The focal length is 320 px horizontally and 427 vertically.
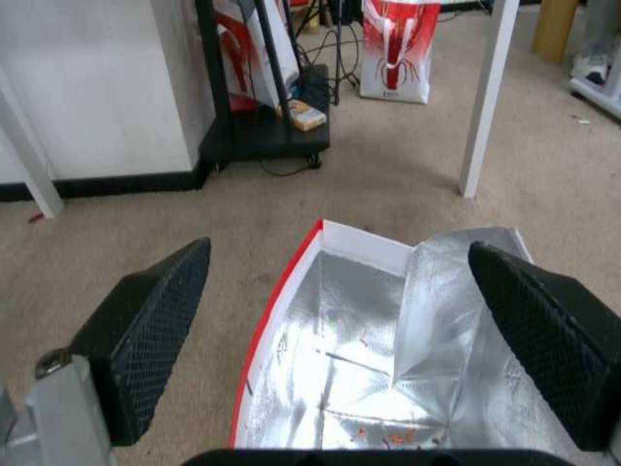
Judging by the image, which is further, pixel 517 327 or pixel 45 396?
pixel 517 327

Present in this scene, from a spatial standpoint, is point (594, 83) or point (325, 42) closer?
point (594, 83)

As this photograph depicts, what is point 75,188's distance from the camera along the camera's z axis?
3.200 ft

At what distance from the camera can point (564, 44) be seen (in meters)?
1.535

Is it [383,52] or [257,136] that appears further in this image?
[383,52]

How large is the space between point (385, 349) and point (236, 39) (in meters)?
0.867

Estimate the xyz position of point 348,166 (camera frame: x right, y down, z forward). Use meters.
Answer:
(0.115, -0.164, 1.017)

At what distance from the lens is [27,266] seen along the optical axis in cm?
79.2

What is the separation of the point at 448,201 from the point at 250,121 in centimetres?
67.7

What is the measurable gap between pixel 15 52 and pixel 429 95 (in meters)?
1.406

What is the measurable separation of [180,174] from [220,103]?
20.4cm

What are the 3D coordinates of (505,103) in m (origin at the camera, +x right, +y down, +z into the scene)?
(0.784, -0.400, 1.272)

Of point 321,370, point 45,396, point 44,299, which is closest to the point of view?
point 45,396

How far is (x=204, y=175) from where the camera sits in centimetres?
101.0

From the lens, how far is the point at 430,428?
0.439 m

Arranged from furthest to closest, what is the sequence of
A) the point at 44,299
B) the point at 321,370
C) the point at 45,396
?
the point at 44,299 → the point at 321,370 → the point at 45,396

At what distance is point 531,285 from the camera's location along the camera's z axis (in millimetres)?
90

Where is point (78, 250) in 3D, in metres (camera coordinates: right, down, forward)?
(-0.618, 0.030, 0.822)

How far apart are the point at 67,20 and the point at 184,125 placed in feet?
1.036

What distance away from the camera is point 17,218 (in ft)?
3.080

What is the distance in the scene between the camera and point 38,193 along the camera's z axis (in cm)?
89.5

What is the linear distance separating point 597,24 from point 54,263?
2049 millimetres

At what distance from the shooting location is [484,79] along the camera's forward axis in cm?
72.3
